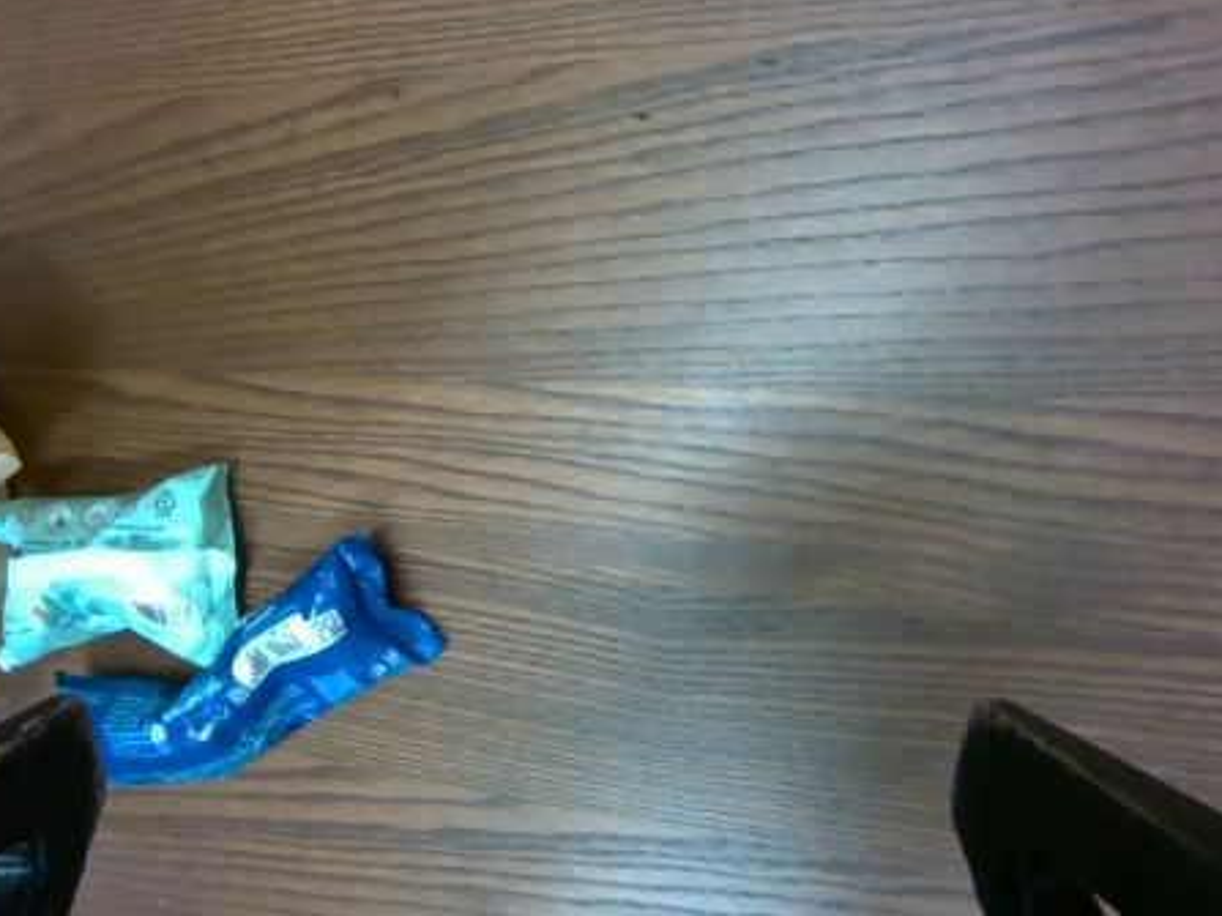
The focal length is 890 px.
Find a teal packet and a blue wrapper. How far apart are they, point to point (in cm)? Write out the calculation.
Teal packet: pixel (127, 559), depth ≈ 36.0 cm
Blue wrapper: pixel (326, 641), depth ≈ 33.5 cm
Offset in the image plane ≈ 9.1 cm
Depth offset = 36.0 - 33.5 = 2.5 cm
Total distance = √(offset in the image plane² + depth offset²) = √(9.1² + 2.5²) = 9.4 cm
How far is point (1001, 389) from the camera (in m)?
0.288
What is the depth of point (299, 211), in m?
0.370
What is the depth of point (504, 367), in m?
0.343
